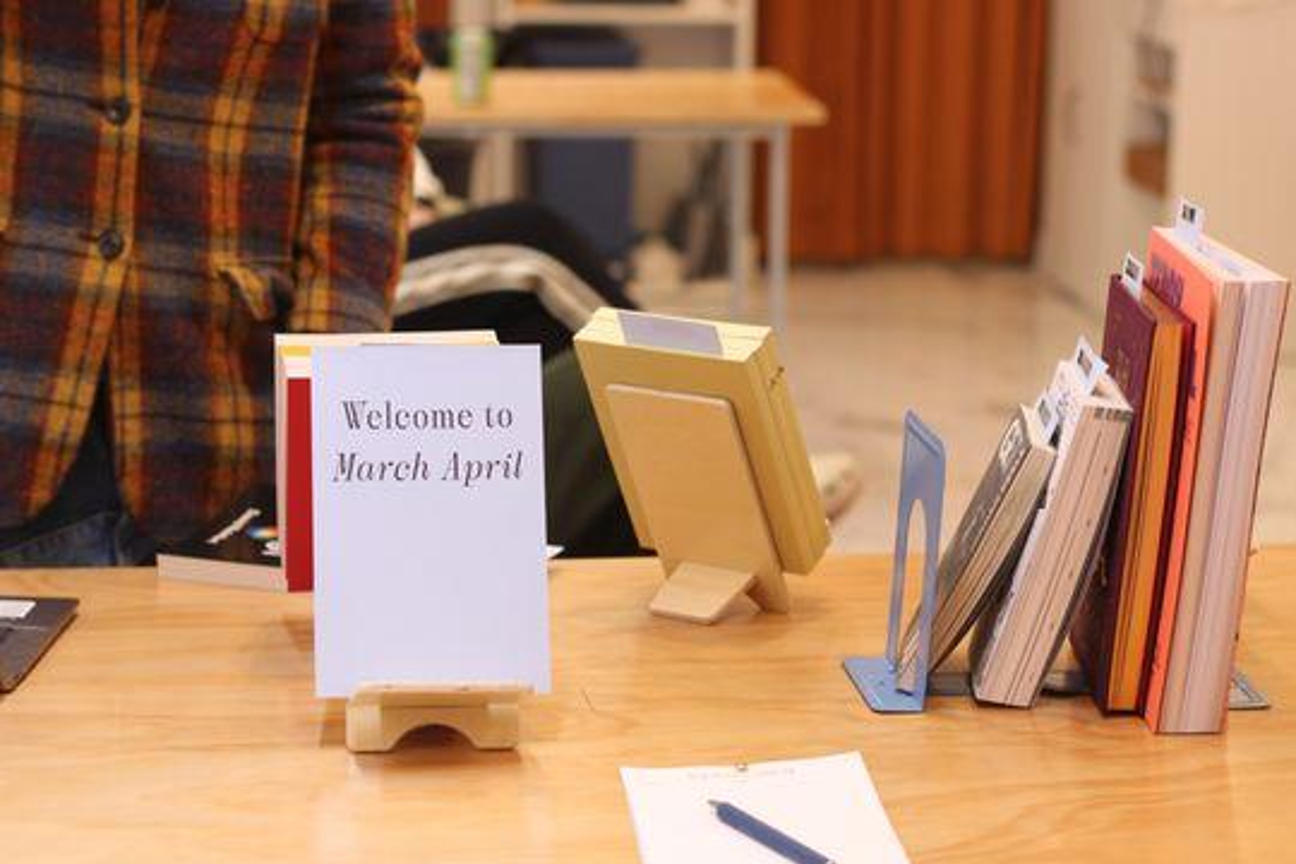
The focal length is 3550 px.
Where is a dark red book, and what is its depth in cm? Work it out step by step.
Pixel: (1114, 548)
Endpoints: (1100, 706), (1124, 284)
Size in the image = √((1124 − 1100)² + (706 − 284)²) = 423 px
Real size ≈ 25.3 cm
Depth = focal length × real size ÷ size in the image = 3550 × 25.3 ÷ 423 = 212.3 cm
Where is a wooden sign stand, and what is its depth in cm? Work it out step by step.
Pixel: (699, 502)
Endpoints: (654, 390), (733, 603)
Size in the image = √((733 − 654)² + (603 − 390)²) = 227 px
Real size ≈ 14.5 cm
Depth = focal length × real size ÷ size in the image = 3550 × 14.5 ÷ 227 = 226.8 cm
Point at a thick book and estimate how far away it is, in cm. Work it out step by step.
Pixel: (1201, 315)
Endpoints: (1153, 723), (1182, 243)
Size in the image = √((1182 − 1153)² + (723 − 243)²) = 481 px
Real size ≈ 28.2 cm
Depth = focal length × real size ÷ size in the image = 3550 × 28.2 ÷ 481 = 208.1 cm
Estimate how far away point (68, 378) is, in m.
2.509
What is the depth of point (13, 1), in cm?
246.3
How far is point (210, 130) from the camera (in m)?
2.528
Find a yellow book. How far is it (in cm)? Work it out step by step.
Pixel: (750, 402)
Endpoints: (598, 310), (829, 526)
Size in the image = √((829 − 598)² + (526 − 310)²) = 316 px
Real size ≈ 19.8 cm
Depth = focal length × real size ÷ size in the image = 3550 × 19.8 ÷ 316 = 222.4 cm
